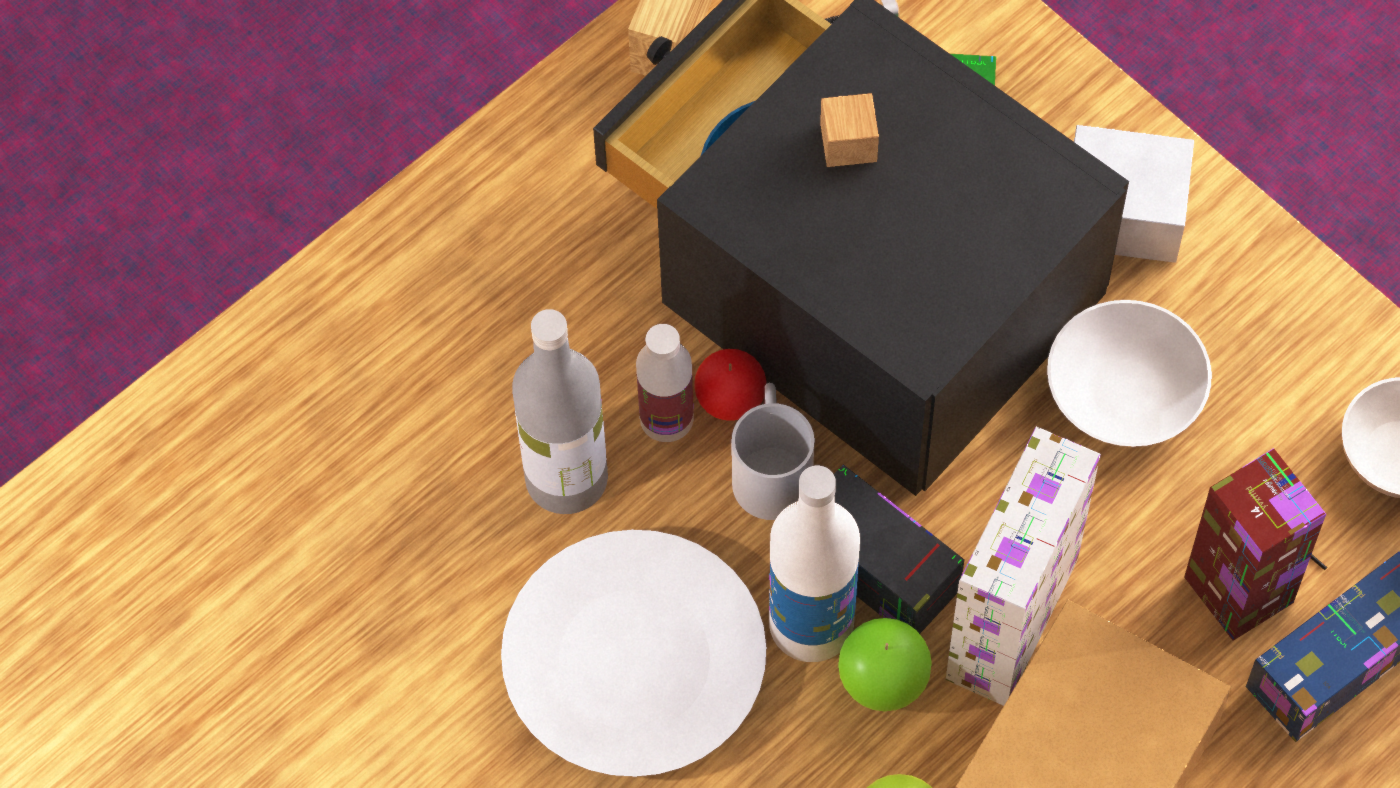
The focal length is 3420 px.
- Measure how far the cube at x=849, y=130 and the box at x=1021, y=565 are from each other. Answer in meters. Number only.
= 0.43
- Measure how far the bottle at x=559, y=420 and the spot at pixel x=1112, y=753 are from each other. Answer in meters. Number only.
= 0.55
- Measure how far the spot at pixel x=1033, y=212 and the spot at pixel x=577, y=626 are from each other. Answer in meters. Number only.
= 0.55
